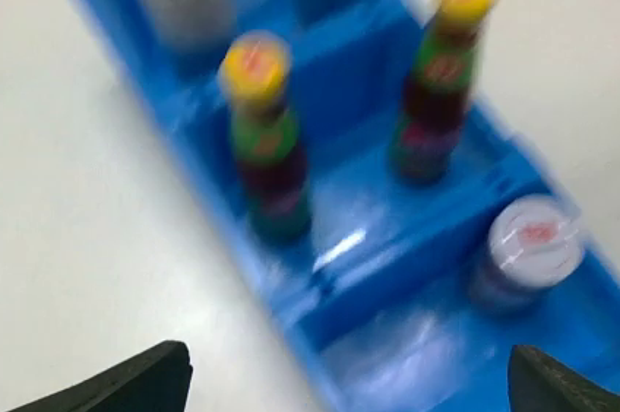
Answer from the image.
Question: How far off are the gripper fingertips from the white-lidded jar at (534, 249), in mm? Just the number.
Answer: 258

